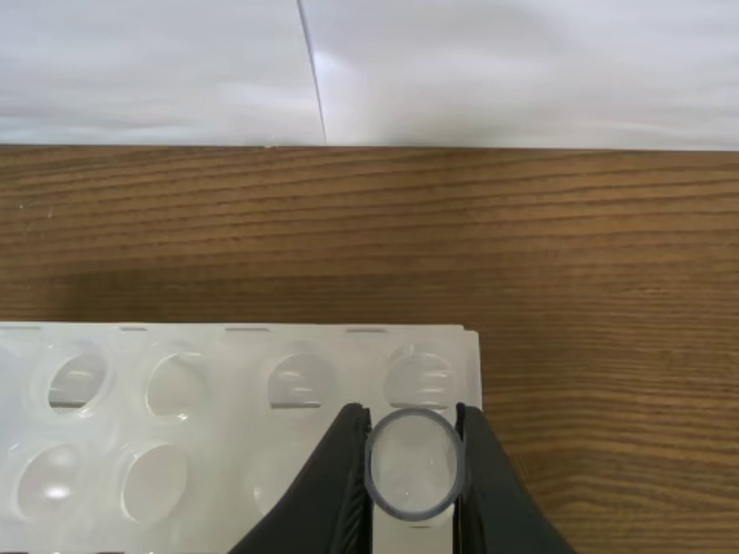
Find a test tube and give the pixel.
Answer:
(414, 476)

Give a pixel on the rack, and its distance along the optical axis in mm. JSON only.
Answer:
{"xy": [154, 448], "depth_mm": 128}

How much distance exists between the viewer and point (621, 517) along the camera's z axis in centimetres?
18.8

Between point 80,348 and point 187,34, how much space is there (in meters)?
0.155

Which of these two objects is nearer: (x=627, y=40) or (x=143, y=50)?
(x=627, y=40)

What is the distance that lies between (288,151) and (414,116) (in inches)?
2.88

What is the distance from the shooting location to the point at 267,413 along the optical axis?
0.414 feet

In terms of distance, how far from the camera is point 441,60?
0.753ft

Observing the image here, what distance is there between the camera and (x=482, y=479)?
0.237ft

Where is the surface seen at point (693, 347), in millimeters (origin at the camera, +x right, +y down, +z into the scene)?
(148, 32, 216)

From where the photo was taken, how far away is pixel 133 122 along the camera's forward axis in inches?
11.06

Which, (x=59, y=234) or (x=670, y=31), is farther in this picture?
(x=59, y=234)

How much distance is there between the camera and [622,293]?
9.09 inches

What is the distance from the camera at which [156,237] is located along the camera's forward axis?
26.4 cm

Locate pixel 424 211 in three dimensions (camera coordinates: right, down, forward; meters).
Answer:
(0.029, -0.034, 0.260)

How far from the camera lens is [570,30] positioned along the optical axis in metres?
0.210

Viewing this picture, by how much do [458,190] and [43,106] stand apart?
22.0cm

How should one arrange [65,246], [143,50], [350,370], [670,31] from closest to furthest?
[350,370] < [670,31] < [143,50] < [65,246]

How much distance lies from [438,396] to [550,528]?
0.196 feet
